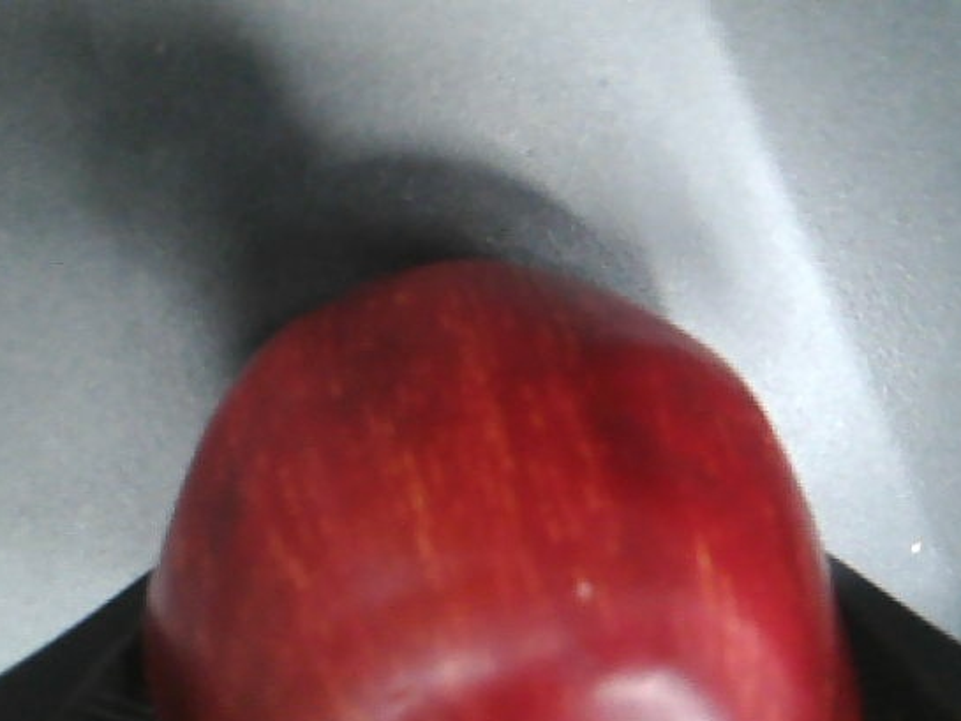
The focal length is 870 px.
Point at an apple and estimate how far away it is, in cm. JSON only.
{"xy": [491, 589], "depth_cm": 7.1}
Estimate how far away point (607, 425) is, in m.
0.079
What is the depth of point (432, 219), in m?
0.112
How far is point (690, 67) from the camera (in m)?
0.108
